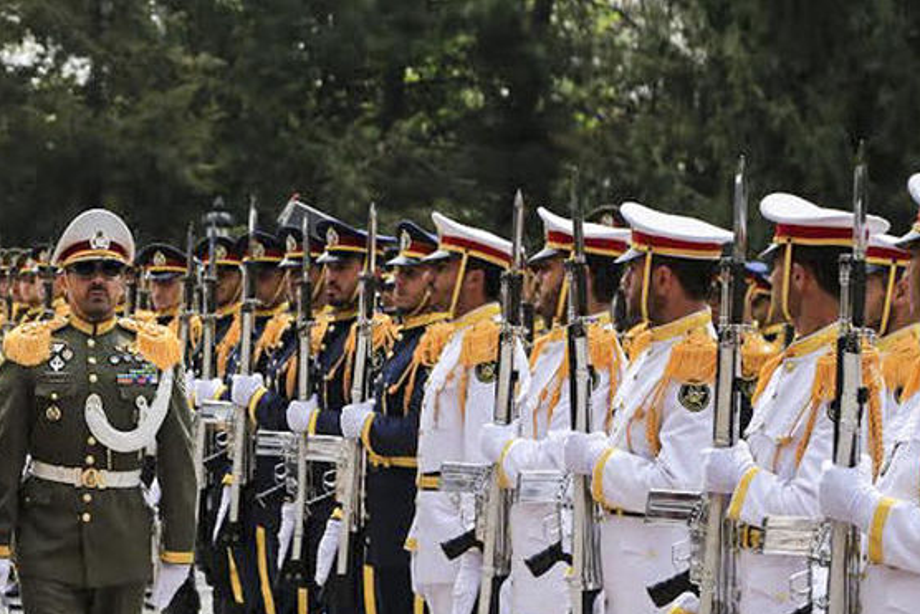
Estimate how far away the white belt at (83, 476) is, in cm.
1049.2
